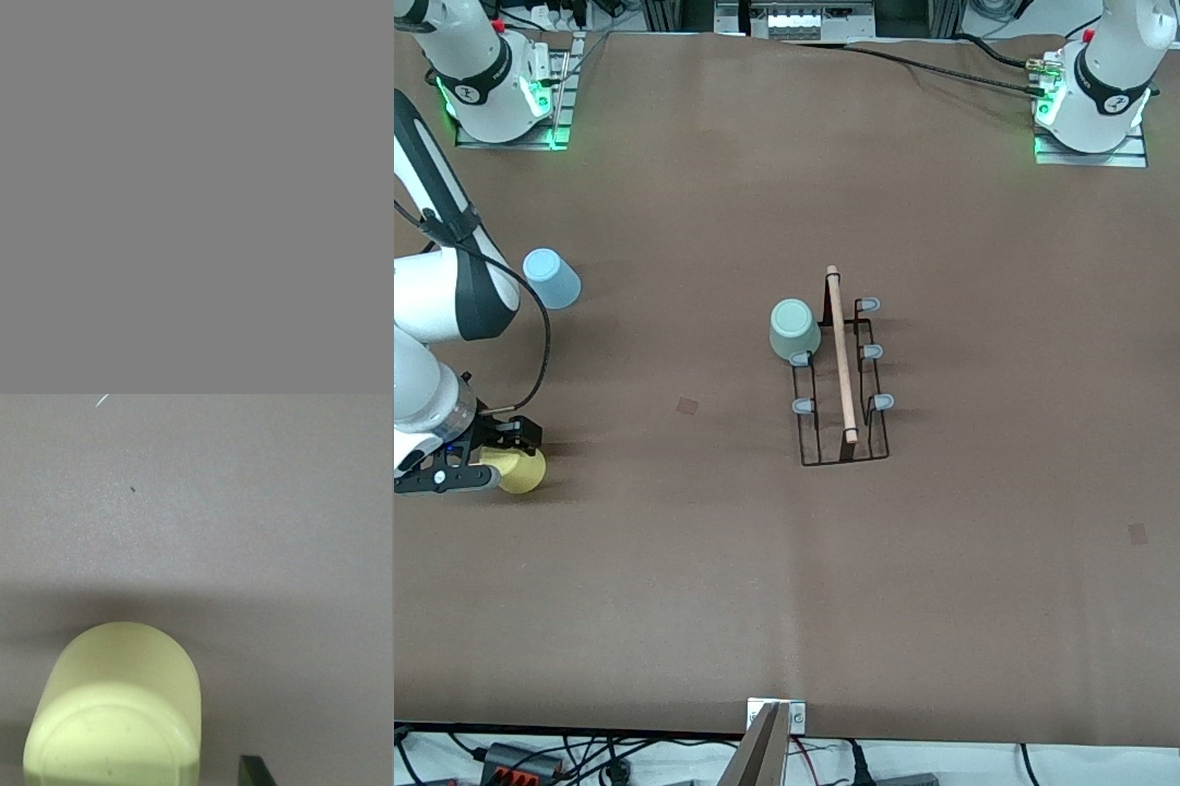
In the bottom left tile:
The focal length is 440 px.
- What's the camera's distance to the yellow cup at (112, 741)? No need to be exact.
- Maybe 5 inches.
